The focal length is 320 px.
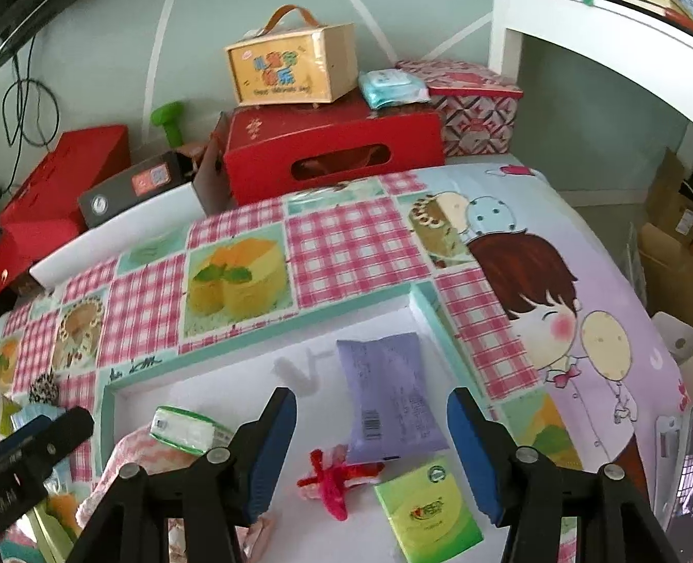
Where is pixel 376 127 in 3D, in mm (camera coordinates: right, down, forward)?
(41, -230, 428)

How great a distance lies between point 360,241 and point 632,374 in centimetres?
28.9

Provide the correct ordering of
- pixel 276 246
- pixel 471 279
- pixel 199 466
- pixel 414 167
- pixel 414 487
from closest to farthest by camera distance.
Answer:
pixel 199 466 < pixel 414 487 < pixel 471 279 < pixel 276 246 < pixel 414 167

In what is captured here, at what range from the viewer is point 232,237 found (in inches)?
13.42

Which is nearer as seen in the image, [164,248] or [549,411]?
[549,411]

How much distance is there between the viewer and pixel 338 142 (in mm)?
429

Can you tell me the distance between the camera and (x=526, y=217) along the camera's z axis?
11.97 inches

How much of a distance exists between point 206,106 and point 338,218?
1.565ft

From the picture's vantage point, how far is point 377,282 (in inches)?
11.03

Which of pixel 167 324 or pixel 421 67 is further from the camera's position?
pixel 421 67

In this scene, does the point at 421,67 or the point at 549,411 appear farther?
the point at 421,67

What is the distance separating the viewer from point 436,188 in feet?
1.164

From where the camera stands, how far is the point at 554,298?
0.785ft

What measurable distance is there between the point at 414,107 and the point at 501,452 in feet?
1.625

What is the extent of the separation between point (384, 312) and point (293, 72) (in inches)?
16.55

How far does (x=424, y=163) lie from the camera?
463 mm

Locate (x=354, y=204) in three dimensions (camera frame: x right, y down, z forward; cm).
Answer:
(0.8, -8.6, 34.8)

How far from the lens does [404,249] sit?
0.985ft

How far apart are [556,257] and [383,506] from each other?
27.3cm

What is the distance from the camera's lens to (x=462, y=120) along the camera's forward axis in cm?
48.9

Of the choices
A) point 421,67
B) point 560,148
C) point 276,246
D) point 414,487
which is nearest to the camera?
point 414,487

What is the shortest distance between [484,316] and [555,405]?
9.6 cm

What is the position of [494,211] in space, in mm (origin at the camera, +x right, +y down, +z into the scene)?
(161, -81, 316)
